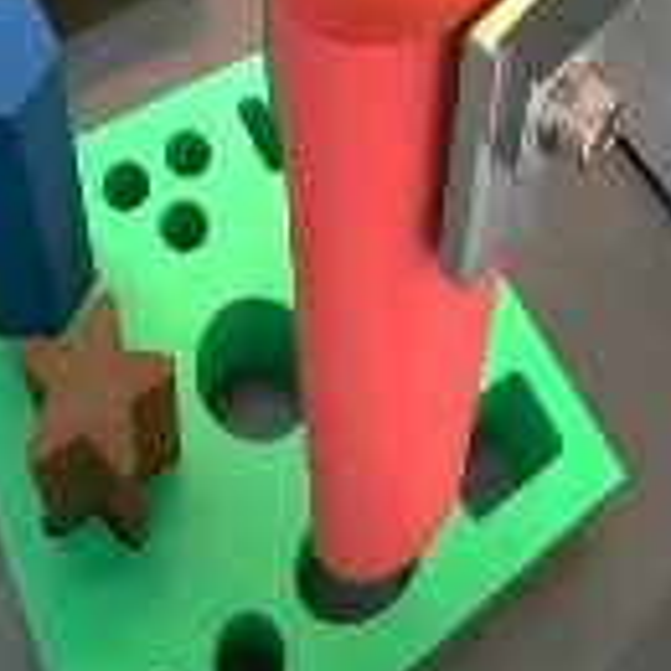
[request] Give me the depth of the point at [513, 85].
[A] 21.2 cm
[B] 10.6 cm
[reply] B
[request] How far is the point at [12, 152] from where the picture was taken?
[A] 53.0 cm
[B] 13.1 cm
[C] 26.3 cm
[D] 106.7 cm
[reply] C
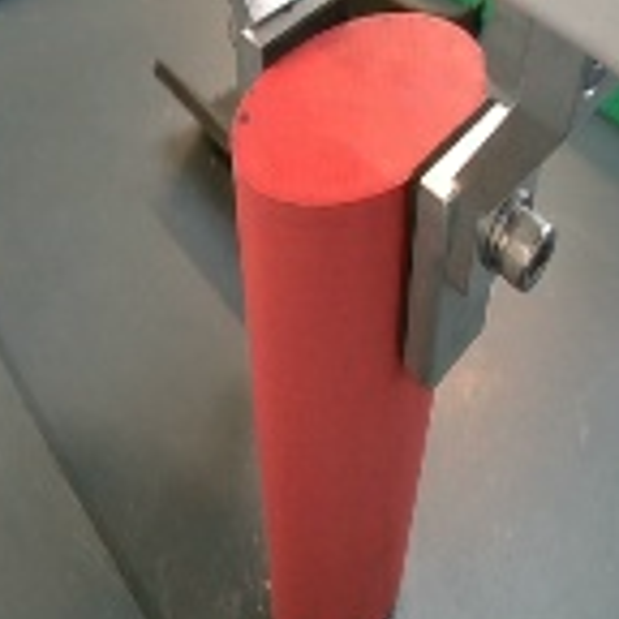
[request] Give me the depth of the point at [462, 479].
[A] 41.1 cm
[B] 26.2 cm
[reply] B
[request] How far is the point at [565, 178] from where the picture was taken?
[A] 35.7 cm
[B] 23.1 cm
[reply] A
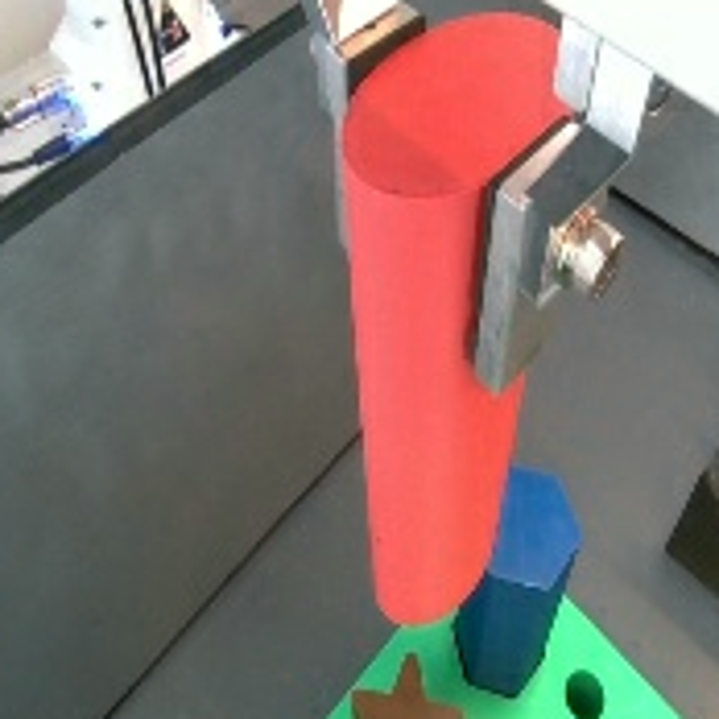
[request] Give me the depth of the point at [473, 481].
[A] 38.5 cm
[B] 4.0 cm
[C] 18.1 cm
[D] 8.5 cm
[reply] C
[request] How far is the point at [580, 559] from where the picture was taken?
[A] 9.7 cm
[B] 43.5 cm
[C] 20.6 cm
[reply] B
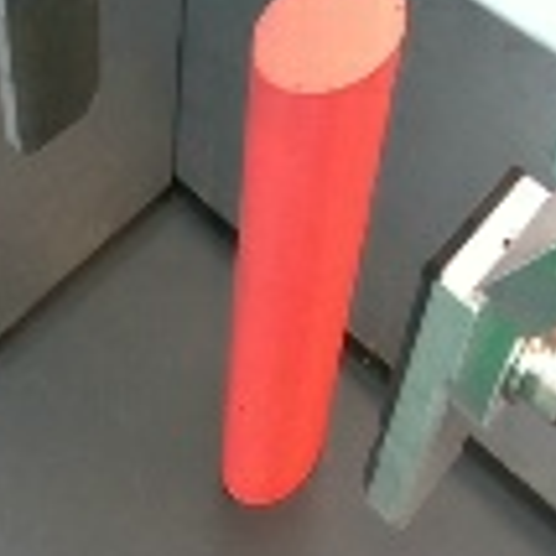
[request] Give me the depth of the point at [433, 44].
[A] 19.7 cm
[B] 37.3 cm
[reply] B
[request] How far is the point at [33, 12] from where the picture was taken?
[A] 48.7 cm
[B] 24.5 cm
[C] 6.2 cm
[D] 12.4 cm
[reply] D
